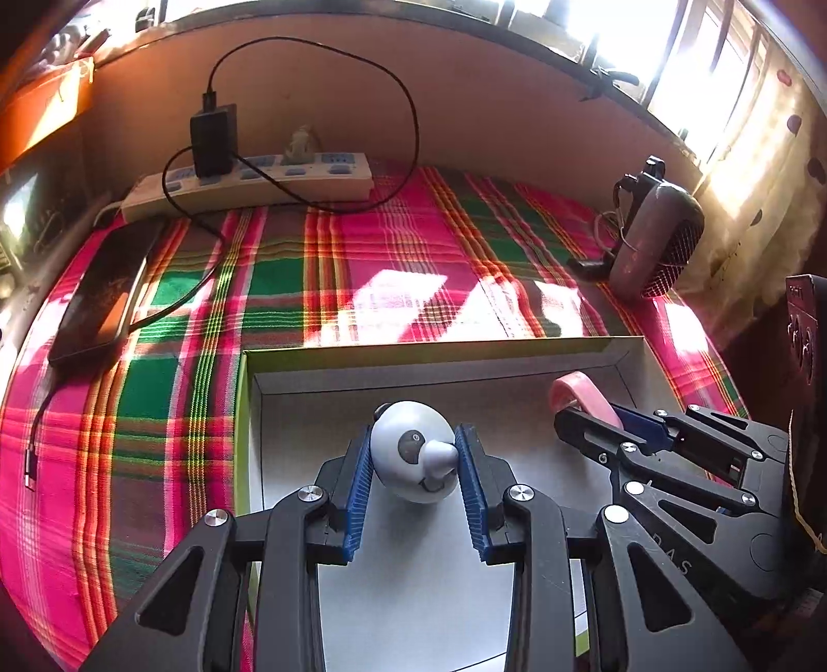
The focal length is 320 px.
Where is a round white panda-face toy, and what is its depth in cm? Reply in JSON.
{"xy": [411, 447], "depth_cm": 10.7}
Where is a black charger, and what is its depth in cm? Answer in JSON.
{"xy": [212, 143], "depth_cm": 19.5}
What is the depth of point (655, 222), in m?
0.201
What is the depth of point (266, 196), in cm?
23.5
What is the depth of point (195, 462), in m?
0.113
